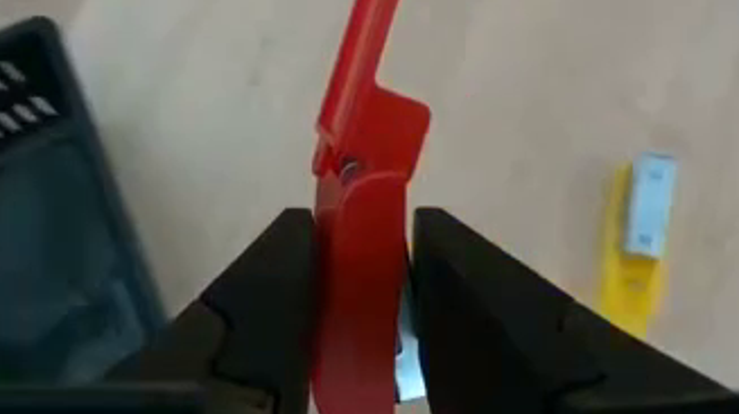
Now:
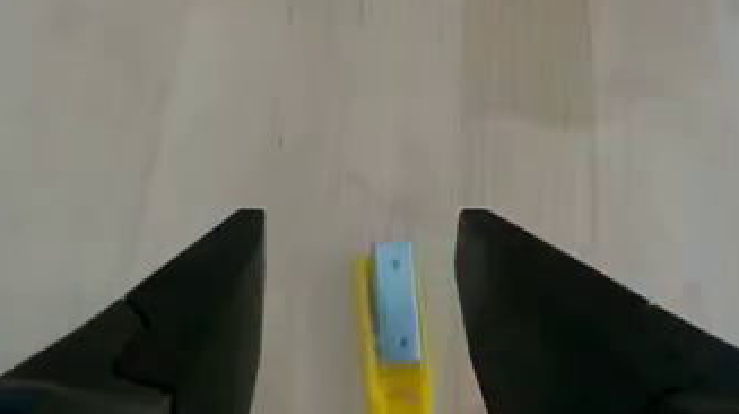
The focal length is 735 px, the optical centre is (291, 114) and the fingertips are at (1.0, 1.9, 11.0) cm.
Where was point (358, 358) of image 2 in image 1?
[599, 247]
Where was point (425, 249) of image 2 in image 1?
[685, 169]
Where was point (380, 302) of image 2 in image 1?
[632, 204]
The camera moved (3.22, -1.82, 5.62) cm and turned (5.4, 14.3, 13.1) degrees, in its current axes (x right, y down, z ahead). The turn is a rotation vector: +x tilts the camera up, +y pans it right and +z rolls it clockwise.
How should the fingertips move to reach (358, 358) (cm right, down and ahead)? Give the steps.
Same point in image 1: (599, 247)
Lens distortion: small
Without the rotation = (599, 247) rotated by (-5.4, -14.3, -13.1) degrees = (433, 258)
Shift in y = 258 - 358 = -100 px
Pixels from centre = 258 - 114 = 144 px
Depth = (focal length * move down - pixels from centre * move ahead) / shift = (735 * (-1.82) - 144 * 5.62) / (-100) = (-1337.7 - 809.28) / (-100) = -2146.98 / (-100) = 21.5 cm
Right of the camera = (x - centre x) * depth / focal length = (358 - 291) * 21.5 / 735 = 2.0 cm
Down from the camera = (y - centre y) * depth / focal length = (358 - 114) * 21.5 / 735 = 7.1 cm
From the fingertips = (right, down, depth) - fingertips = (2.0, 7.1, 21.5) - (1.0, 1.9, 11.0) = (1.0, 5.2, 10.5) cm
If I closed now, would that point be between the fingertips? no
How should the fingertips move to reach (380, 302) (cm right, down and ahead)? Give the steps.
Same point in image 1: (632, 204)
Lens distortion: small
Without the rotation = (632, 204) rotated by (-5.4, -14.3, -13.1) degrees = (450, 210)
Shift in y = 210 - 302 = -92 px
Pixels from centre = 210 - 114 = 96 px
Depth = (focal length * move down - pixels from centre * move ahead) / shift = (735 * (-1.82) - 96 * 5.62) / (-92) = (-1337.7 - 539.52) / (-92) = -1877.22 / (-92) = 20.4 cm
Right of the camera = (x - centre x) * depth / focal length = (380 - 291) * 20.4 / 735 = 2.5 cm
Down from the camera = (y - centre y) * depth / focal length = (302 - 114) * 20.4 / 735 = 5.2 cm
From the fingertips = (right, down, depth) - fingertips = (2.5, 5.2, 20.4) - (1.0, 1.9, 11.0) = (1.5, 3.3, 9.4) cm
If I closed now, would that point be between the fingertips? no
